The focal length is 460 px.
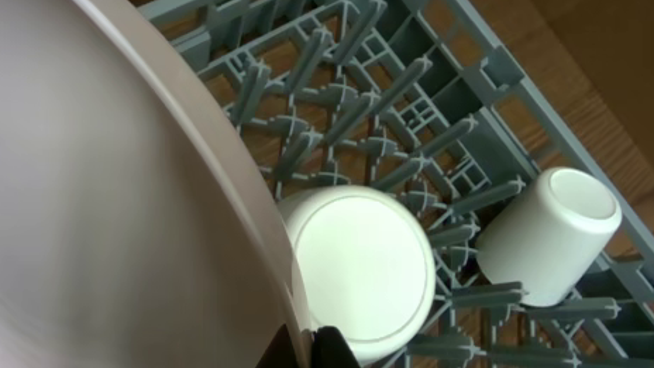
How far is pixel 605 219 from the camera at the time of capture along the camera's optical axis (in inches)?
11.79

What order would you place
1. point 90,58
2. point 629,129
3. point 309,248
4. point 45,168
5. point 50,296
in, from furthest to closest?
point 629,129
point 309,248
point 50,296
point 45,168
point 90,58

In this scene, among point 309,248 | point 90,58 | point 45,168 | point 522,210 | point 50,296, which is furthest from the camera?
point 522,210

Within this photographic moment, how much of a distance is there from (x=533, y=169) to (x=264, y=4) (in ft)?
0.800

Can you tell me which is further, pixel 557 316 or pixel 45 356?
pixel 557 316

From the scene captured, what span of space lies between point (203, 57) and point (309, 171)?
0.378 ft

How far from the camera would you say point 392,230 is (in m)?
0.273

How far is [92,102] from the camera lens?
0.095m

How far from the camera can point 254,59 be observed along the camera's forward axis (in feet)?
1.159

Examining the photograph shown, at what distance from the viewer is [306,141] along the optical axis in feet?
1.046

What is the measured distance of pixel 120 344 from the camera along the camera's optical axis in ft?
0.433

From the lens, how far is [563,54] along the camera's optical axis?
1.676 ft

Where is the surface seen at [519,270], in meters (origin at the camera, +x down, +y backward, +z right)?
(0.061, -0.331, 0.137)

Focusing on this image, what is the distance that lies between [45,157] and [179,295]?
4.7 cm

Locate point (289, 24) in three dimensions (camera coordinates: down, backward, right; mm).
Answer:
(-131, -375, -31)

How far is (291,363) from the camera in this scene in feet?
0.247

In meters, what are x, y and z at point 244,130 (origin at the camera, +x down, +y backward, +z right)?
(-0.041, -0.350, -0.064)

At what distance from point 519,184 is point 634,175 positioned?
246 millimetres

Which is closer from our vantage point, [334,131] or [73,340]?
[73,340]

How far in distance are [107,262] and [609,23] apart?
0.524 meters

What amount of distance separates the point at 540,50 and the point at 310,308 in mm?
407

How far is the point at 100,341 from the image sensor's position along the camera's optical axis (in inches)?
5.27
